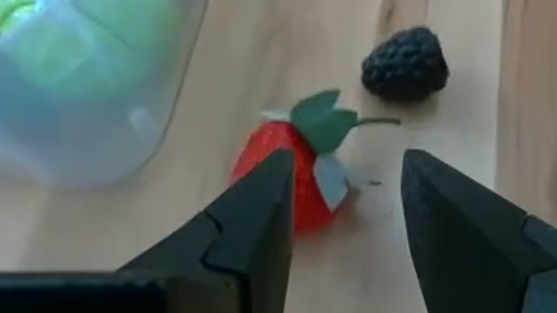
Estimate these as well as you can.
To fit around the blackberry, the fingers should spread 2.6 centimeters.
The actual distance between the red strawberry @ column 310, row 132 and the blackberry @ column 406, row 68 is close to 4.1 centimeters.
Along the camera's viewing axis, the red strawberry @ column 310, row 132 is 12.9 centimeters out.
